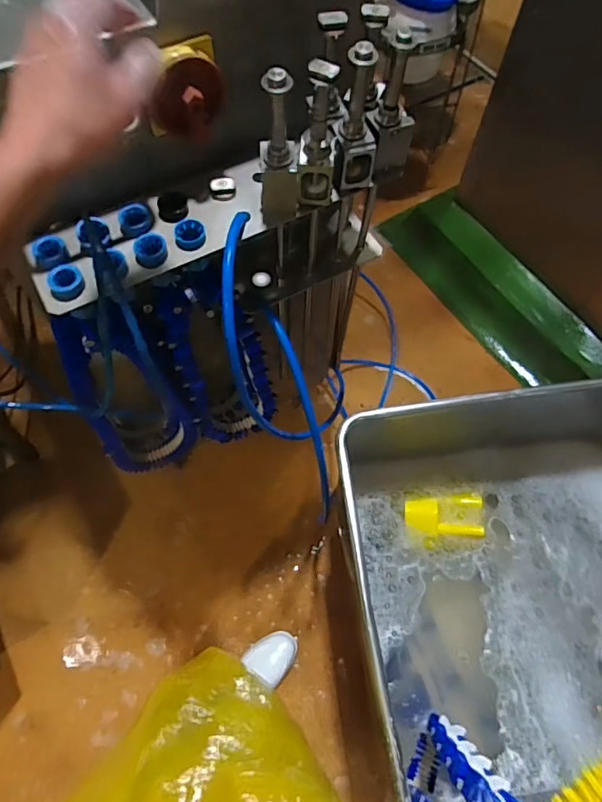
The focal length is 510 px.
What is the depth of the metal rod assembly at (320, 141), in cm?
57.1
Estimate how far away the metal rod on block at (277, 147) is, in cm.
57.6
